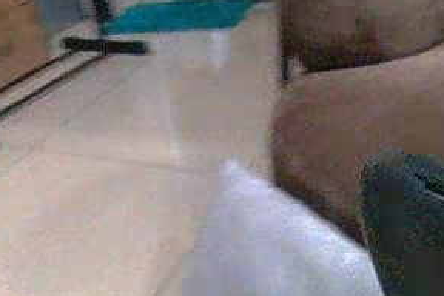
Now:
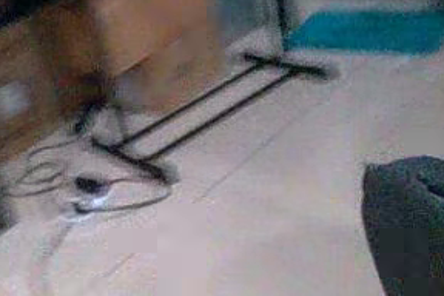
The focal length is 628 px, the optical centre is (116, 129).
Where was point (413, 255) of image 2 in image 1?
on the gripper
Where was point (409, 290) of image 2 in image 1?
on the gripper
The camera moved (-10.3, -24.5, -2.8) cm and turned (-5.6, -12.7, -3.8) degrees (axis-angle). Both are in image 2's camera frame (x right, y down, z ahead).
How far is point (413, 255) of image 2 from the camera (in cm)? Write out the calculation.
Same point in image 1: it moves with the camera, so can't triangulate
Estimated depth ~ 8.6 cm
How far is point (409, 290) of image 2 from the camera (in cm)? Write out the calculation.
Same point in image 1: it moves with the camera, so can't triangulate
Estimated depth ~ 8.9 cm
